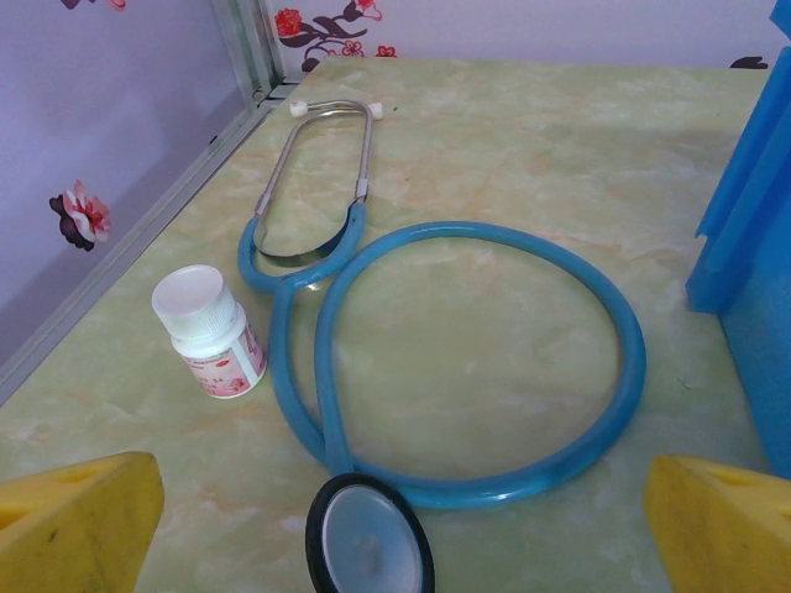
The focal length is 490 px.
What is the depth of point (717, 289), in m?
0.192
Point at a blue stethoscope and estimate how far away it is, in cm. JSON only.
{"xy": [366, 544], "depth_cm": 13.9}
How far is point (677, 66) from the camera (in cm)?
37.8
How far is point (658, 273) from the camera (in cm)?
22.4
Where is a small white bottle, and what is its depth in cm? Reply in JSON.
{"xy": [193, 303], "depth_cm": 16.6}
